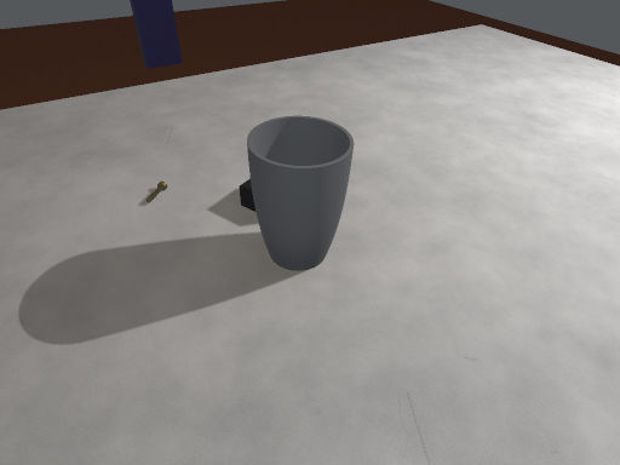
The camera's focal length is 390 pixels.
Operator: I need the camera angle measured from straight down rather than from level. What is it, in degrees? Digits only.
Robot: 48
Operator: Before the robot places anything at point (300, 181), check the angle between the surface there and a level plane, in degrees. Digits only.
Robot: 90
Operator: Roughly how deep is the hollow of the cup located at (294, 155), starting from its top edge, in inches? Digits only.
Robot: 3.4
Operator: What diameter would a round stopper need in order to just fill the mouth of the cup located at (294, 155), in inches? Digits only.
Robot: 2.3
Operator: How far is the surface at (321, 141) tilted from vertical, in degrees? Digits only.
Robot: 1
